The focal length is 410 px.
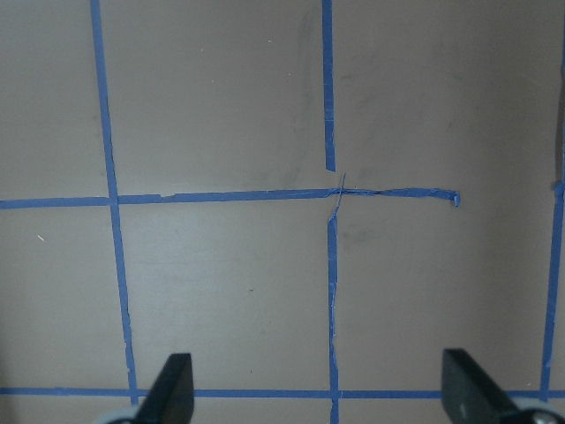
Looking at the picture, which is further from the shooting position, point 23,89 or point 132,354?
point 132,354

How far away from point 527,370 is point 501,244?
0.153 meters

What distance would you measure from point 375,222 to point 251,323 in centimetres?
18.5

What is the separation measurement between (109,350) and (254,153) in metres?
0.299

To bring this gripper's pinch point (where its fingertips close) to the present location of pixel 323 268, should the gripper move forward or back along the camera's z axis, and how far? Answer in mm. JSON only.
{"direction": "forward", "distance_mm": 300}

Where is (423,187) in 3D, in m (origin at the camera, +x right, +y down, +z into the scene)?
(0.149, -0.027, 0.438)

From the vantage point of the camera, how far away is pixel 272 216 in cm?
45.5

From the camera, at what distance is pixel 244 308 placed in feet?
1.562

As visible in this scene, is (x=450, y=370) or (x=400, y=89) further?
(x=400, y=89)

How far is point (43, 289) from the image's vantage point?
49.1 centimetres

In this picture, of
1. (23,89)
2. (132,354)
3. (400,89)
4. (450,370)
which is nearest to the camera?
(450,370)

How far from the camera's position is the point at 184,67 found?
43.5 cm

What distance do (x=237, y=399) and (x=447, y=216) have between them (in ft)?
1.069

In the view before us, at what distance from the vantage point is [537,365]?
1.515 ft

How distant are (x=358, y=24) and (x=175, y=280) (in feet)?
1.124

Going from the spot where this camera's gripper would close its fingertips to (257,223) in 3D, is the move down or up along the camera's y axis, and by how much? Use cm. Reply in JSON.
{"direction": "up", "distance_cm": 4.6}

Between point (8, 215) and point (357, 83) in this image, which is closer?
point (357, 83)

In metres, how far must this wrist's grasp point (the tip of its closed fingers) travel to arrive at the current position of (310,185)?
0.300

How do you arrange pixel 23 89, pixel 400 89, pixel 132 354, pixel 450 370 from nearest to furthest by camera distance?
pixel 450 370, pixel 400 89, pixel 23 89, pixel 132 354

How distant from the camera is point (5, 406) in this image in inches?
20.58

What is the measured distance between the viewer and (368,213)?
447 millimetres

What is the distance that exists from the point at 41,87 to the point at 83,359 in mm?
322

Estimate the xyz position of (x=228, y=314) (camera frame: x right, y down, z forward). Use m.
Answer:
(-0.065, 0.118, 0.479)

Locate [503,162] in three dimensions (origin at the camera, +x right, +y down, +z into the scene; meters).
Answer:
(0.230, -0.054, 0.427)

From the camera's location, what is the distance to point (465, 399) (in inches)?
4.98

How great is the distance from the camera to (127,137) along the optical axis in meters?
0.452

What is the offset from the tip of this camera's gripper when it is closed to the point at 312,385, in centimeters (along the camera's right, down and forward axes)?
(2.2, 14.7, 32.6)
